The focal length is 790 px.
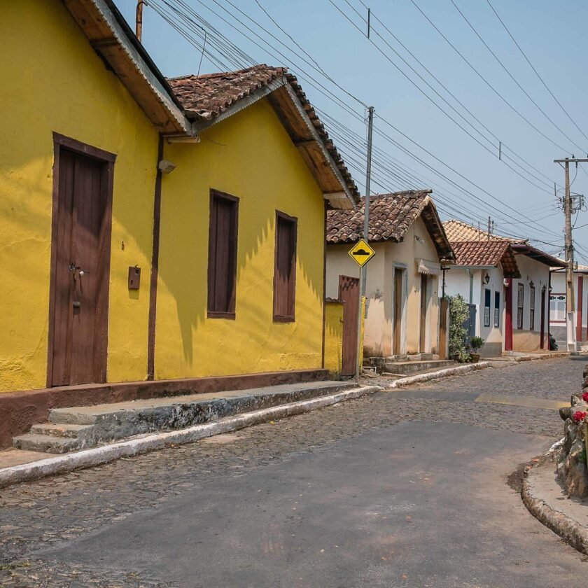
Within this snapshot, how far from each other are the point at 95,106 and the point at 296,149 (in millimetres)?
5871

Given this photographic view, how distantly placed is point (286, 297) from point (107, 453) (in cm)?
694

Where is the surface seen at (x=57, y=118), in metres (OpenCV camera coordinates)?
(-2.52, -1.87, 8.43)

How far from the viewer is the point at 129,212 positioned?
9.64 metres

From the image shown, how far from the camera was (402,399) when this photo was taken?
14.5 metres

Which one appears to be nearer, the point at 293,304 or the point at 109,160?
the point at 109,160

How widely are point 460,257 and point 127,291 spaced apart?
69.3ft

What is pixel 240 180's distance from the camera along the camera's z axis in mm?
12406

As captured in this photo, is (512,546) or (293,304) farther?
(293,304)

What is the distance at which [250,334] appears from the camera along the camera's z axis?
1269cm

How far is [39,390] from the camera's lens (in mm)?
8102

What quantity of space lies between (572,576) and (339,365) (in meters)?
11.9

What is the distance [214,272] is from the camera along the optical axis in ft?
38.9

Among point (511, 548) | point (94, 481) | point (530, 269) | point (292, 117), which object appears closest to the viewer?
point (511, 548)

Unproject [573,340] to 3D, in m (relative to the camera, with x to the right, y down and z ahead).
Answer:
(12.45, 2.07, 35.28)

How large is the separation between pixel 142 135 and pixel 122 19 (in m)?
1.58

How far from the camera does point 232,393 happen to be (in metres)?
11.4

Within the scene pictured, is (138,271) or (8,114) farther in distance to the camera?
(138,271)

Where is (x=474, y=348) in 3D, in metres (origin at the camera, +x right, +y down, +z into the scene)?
(6.19, 1.88, 27.09)

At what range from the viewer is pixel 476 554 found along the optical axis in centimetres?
500

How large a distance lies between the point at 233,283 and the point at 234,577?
26.5 feet

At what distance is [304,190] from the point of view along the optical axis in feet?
48.3

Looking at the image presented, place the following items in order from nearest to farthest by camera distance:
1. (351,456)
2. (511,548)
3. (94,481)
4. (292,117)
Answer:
(511,548)
(94,481)
(351,456)
(292,117)
